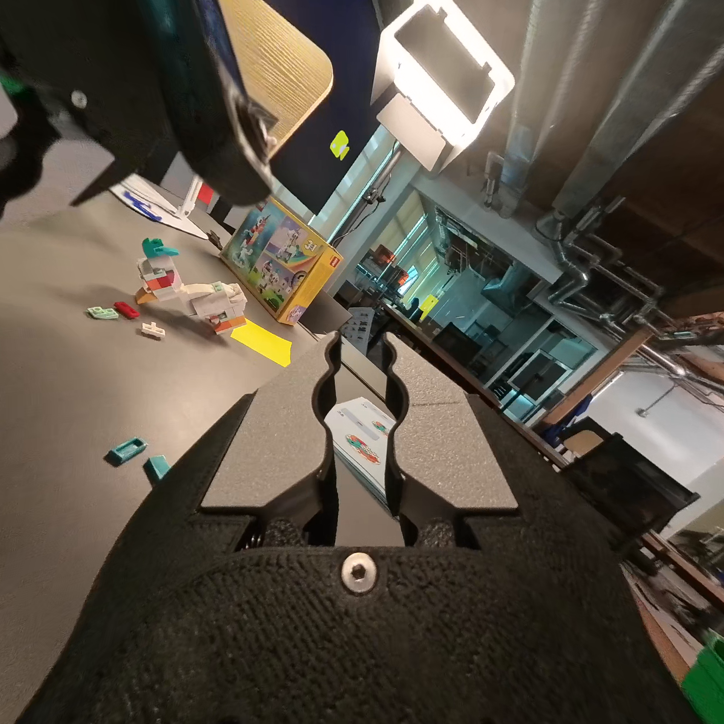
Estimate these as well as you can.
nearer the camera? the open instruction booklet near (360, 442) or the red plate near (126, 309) The red plate is in front.
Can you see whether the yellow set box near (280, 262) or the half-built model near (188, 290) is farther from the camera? The yellow set box, I'd say.
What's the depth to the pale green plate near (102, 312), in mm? Close to 222 millimetres.
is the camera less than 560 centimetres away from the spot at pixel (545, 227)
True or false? true
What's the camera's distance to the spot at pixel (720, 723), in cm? The depth is 22.0 centimetres.
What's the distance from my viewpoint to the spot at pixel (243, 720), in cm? I'd say 3.7 centimetres.
